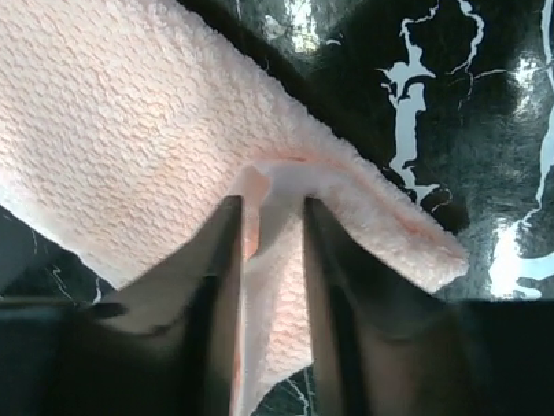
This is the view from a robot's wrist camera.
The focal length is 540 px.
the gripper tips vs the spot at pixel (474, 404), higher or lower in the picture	higher
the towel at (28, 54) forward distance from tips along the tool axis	3.6 centimeters
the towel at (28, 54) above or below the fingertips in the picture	above
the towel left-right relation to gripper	left
